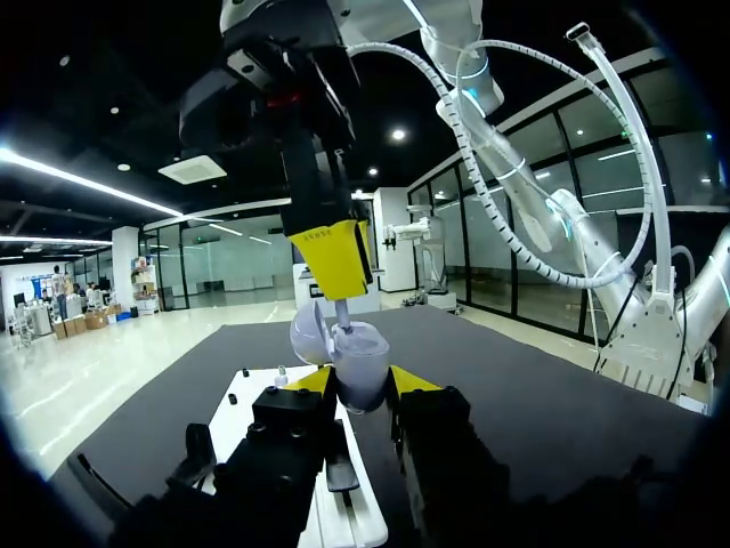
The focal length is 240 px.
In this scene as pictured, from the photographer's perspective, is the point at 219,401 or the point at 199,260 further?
the point at 199,260

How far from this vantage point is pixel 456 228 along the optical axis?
11.261 feet

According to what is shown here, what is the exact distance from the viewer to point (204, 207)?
400.4cm

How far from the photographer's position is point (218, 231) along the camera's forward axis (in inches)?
167.38

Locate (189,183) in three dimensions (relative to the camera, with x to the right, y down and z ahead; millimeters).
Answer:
(-2731, -1448, 2714)

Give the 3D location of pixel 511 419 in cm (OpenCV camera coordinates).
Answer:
(14.4, 14.2, 17.9)

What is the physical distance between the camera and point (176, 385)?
0.870 feet

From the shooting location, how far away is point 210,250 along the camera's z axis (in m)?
4.220

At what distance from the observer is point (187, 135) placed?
9.1 cm

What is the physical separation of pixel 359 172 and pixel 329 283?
4.115 meters

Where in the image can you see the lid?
[306,331]

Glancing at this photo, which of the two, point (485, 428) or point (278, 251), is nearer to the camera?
point (485, 428)

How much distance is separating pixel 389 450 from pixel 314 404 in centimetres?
14.6

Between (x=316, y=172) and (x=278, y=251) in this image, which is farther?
(x=278, y=251)

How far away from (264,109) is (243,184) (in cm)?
444.8

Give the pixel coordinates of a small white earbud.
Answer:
[340, 314]

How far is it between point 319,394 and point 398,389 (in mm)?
35

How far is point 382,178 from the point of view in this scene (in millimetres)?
4068

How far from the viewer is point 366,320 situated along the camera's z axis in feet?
2.093
